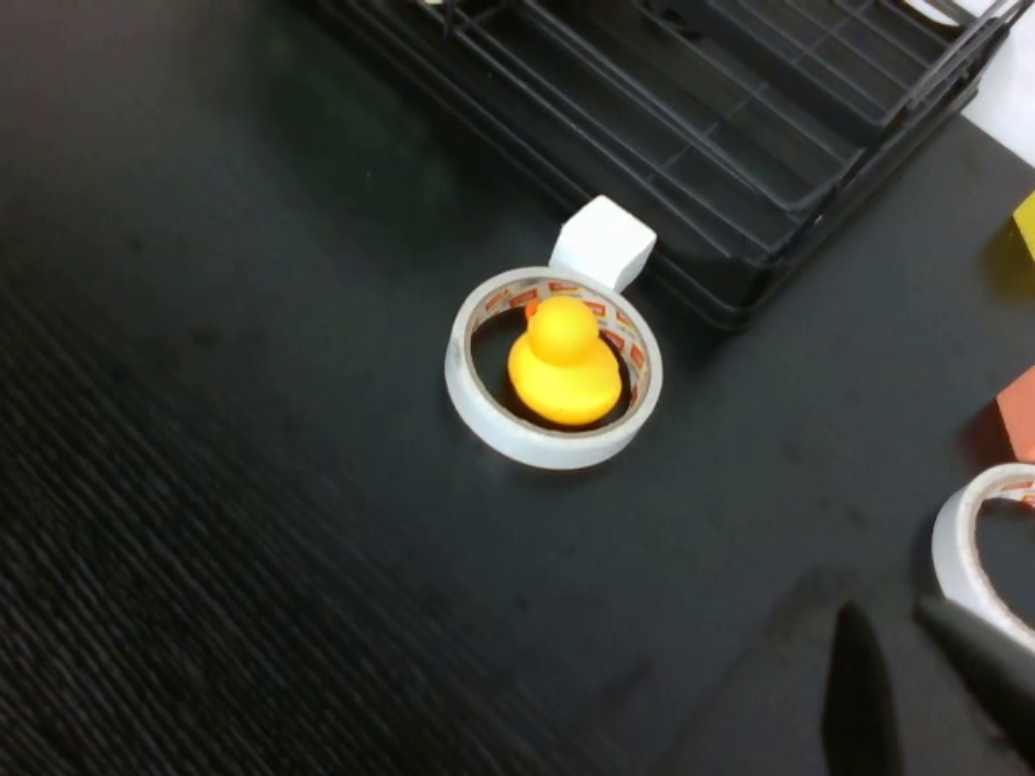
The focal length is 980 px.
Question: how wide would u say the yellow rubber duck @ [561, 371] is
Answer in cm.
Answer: 4.4 centimetres

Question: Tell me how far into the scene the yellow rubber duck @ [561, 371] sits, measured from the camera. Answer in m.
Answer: 0.409 metres

